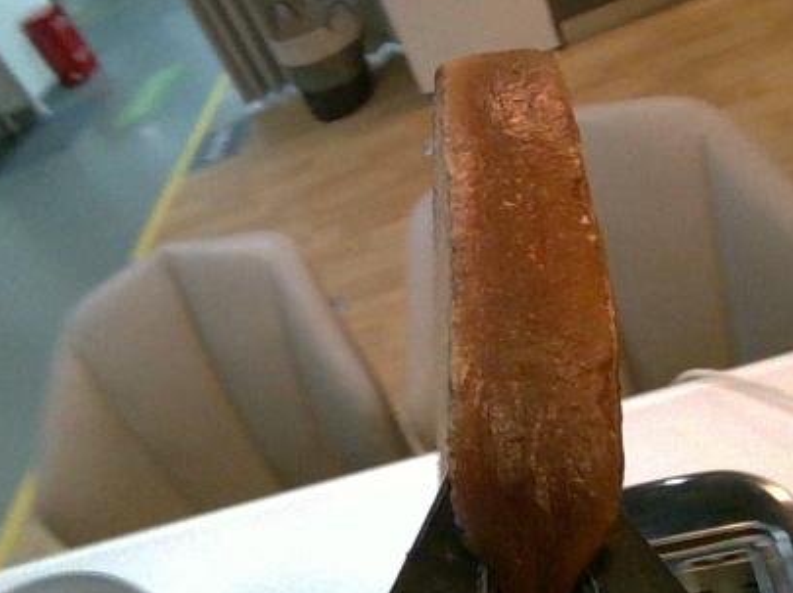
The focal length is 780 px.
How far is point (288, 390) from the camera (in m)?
0.96
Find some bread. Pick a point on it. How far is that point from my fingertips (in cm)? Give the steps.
Where the fingertips would meet: pixel (513, 463), depth ≈ 10.0 cm
Bread: pixel (533, 402), depth ≈ 7.8 cm
Forward = object depth - fingertip depth = 7.8 - 10.0 = -2.2 cm
Right of the fingertips ≈ 0.0 cm
Down from the fingertips ≈ -1.1 cm
Straight-line distance = sqrt(forward^2 + right^2 + down^2) = sqrt((-2.2)^2 + 0.0^2 + (-1.1)^2) = 2.5 cm
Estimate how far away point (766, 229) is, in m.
0.79
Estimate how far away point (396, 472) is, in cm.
78.7
